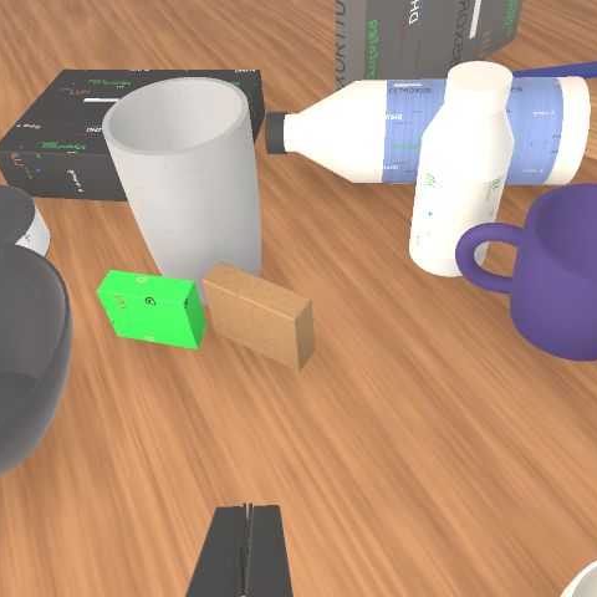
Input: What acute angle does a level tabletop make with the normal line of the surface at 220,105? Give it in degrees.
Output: 0
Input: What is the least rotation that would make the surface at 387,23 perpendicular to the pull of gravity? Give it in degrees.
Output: 90
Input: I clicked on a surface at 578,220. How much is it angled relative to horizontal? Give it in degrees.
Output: 87
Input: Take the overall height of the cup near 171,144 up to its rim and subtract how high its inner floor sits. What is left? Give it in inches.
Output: 4
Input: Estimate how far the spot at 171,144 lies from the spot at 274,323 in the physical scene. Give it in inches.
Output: 5
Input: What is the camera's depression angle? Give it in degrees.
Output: 48
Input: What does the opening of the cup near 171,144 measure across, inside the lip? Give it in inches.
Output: 3
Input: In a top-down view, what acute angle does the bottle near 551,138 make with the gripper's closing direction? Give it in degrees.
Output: 9
